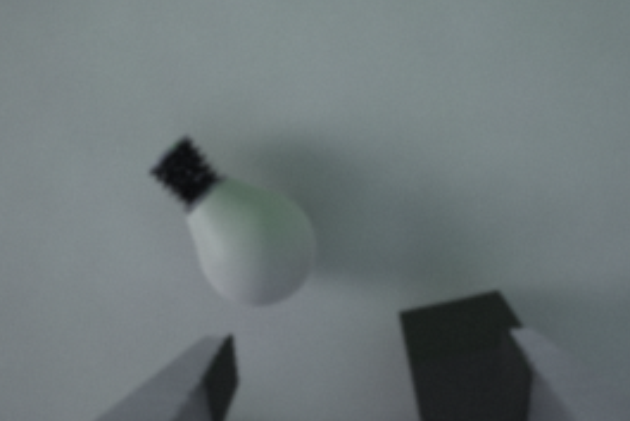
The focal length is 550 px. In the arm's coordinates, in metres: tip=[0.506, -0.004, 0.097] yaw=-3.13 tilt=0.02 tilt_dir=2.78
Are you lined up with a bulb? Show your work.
Bulb: at (238, 229)
Where the gripper would land: (362, 270)
Error right in the picture ≈ -0.033 m
Error up in the picture ≈ 0.024 m
Picture right, in the arm's axes = (cos(yaw), sin(yaw)) = (cos(-3.13), sin(-3.13)) = (-1.000, -0.012)
Picture up, in the arm's axes = (-sin(yaw), cos(yaw)) = (0.012, -1.000)
Move = error right × picture right + error up × picture up = -0.033 × (-1.000, -0.012) + 0.024 × (0.012, -1.000) = (0.033, -0.024) m
New position = tip + move = (0.506, -0.004) + (0.033, -0.024) = (0.539, -0.028) m
Distance to move = √(0.033² + (-0.024)²) = 0.041 m
Lined up (within 0.02 m)? 0.041 ≥ 0.02, so no
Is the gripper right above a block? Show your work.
Block: at (469, 410)
Where the gripper would land: (362, 270)
Error right in the picture ≈ 0.029 m
Error up in the picture ≈ -0.031 m
Picture right, in the arm's axes = (cos(yaw), sin(yaw)) = (cos(-3.13), sin(-3.13)) = (-1.000, -0.012)
Picture up, in the arm's axes = (-sin(yaw), cos(yaw)) = (0.012, -1.000)
Move = error right × picture right + error up × picture up = 0.029 × (-1.000, -0.012) + (-0.031) × (0.012, -1.000) = (-0.029, 0.031) m
New position = tip + move = (0.506, -0.004) + (-0.029, 0.031) = (0.477, 0.027) m
Distance to move = √((-0.029)² + 0.031²) = 0.042 m
Lined up (within 0.02 m)? 0.042 ≥ 0.02, so no
